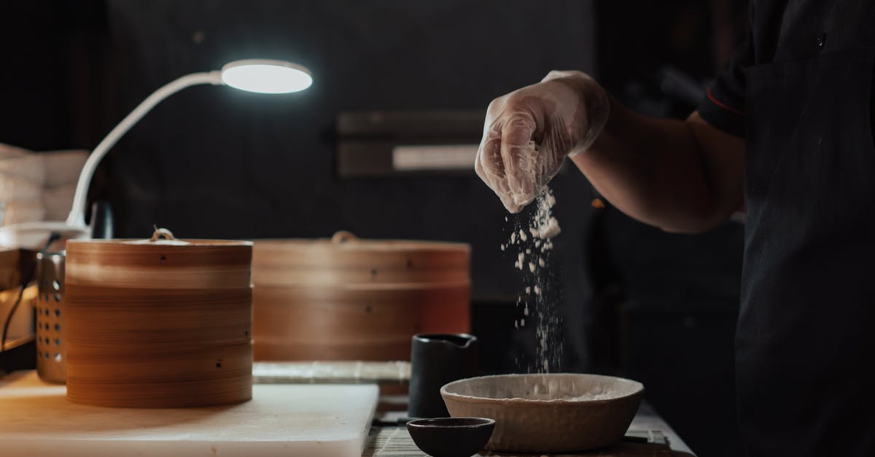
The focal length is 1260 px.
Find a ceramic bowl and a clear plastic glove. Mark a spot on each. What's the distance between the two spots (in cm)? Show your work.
Ceramic bowl: at (547, 409), depth ≈ 100.0 cm
Clear plastic glove: at (537, 134), depth ≈ 113.0 cm
Gap in the image plane ≈ 22.8 cm
Depth gap = 113.0 - 100.0 = 13.0 cm
Straight-line distance = √(gap in the image plane² + depth gap²) = √(22.8² + 13.0²) = 26.2 cm
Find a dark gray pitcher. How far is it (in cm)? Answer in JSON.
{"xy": [438, 369], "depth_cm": 113.4}
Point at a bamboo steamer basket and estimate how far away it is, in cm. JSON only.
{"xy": [355, 297], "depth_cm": 133.7}
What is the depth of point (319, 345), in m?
1.343
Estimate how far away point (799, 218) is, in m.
1.150
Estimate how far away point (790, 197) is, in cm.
116.7
